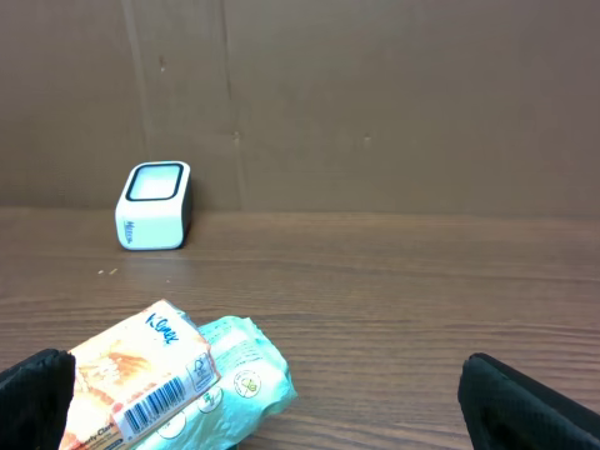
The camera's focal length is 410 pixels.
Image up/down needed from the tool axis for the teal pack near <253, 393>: down
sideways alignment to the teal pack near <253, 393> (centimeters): 0.7 to the left
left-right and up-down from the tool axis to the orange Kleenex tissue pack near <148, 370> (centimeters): 5.3 to the left / 6.1 down
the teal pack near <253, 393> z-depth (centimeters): 18.8
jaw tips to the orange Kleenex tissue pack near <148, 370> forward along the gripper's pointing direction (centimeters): 6.2
